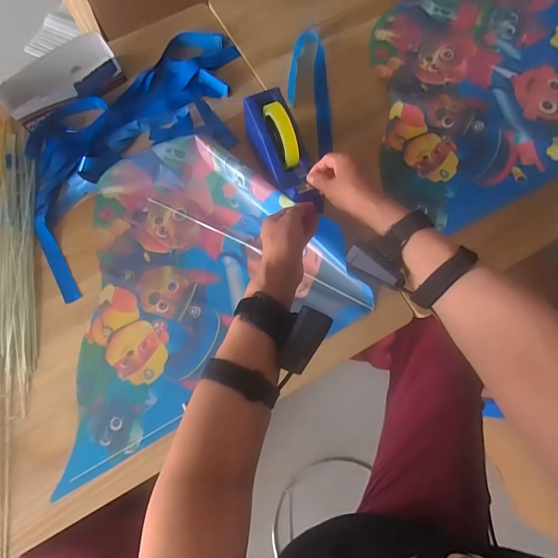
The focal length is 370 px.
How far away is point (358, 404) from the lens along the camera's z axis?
3.429ft

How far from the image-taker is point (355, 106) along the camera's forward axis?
0.711 meters

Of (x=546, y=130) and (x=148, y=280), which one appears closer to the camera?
(x=148, y=280)

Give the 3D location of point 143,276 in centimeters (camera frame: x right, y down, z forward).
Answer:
(-23.0, -0.4, 62.6)

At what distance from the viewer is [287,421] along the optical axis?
106.5cm

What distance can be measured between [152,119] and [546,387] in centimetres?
72.0

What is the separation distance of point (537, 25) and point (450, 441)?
0.869 metres

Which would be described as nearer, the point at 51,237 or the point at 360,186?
the point at 360,186

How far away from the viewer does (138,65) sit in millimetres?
749

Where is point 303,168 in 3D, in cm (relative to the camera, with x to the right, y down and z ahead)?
(3.9, -18.0, 59.6)

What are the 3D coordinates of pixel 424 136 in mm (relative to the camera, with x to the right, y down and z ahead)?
(278, -272, 699)

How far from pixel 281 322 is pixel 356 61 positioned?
2.025ft

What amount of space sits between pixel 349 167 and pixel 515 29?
637 mm

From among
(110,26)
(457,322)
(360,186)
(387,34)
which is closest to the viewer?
(457,322)

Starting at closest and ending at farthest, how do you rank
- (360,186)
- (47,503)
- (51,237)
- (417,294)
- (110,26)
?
1. (417,294)
2. (360,186)
3. (47,503)
4. (51,237)
5. (110,26)

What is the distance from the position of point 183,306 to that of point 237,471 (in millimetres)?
347

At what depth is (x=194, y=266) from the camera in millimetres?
629

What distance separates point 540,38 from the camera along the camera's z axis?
77.5 centimetres

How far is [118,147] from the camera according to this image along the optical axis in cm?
68.6

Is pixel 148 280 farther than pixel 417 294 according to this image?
Yes

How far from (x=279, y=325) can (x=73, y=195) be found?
0.502 metres

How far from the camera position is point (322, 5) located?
823mm

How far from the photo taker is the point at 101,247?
63.8 centimetres
